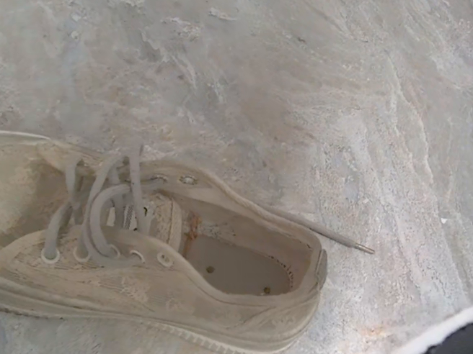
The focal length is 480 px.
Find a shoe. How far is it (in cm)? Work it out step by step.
Location: (30, 226)
Edges: (87, 314), (119, 154)
Span in the image = sqrt((119 - 87)^2 + (314 - 154)^2) = 163 px
Physical span: about 8.1 cm
Distance = focal length * physical span / span in the image = 480 * 8.1 / 163 = 23.9 cm
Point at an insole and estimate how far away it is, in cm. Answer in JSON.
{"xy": [237, 270], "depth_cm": 30.6}
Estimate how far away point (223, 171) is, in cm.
36.3
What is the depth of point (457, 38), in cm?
53.8
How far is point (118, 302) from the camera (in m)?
0.252
